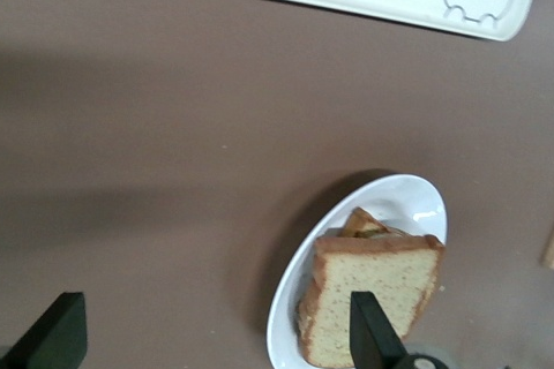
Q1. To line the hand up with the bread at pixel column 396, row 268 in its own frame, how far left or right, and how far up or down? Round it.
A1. right by 13 centimetres, then down by 7 centimetres

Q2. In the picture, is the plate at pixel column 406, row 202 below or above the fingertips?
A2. above

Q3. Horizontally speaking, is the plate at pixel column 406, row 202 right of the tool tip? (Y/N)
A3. Y

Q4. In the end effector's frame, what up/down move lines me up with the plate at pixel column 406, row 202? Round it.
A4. down by 3 centimetres

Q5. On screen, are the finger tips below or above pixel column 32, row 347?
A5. above

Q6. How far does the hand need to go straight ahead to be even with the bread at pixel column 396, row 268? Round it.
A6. 20 centimetres

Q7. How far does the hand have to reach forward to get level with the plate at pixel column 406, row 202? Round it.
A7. 26 centimetres

